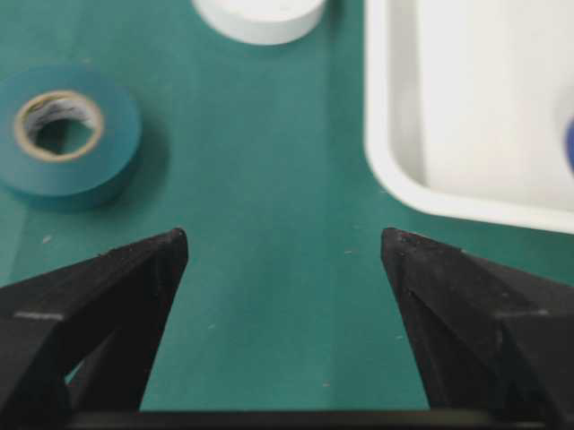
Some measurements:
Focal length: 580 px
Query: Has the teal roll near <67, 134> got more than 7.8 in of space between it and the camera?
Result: yep
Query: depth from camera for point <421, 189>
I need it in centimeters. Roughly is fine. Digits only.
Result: 25
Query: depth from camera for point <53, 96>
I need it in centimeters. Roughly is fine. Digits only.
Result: 27
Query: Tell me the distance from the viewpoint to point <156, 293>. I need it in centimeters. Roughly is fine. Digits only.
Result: 13
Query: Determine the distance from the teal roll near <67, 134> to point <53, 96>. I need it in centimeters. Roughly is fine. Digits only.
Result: 2
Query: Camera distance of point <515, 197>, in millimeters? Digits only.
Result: 304
